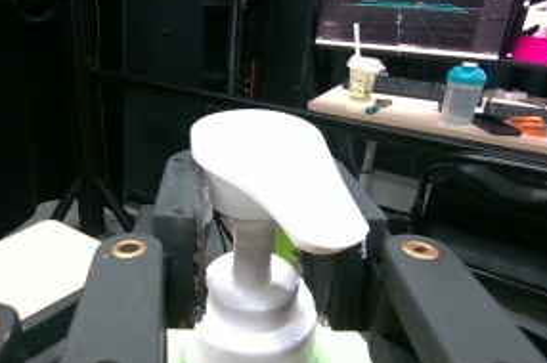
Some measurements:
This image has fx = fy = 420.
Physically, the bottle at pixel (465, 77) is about 15.6 cm in length.
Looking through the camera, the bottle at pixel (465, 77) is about 103.4 cm away.
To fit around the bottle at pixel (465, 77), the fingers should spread 8.2 cm.
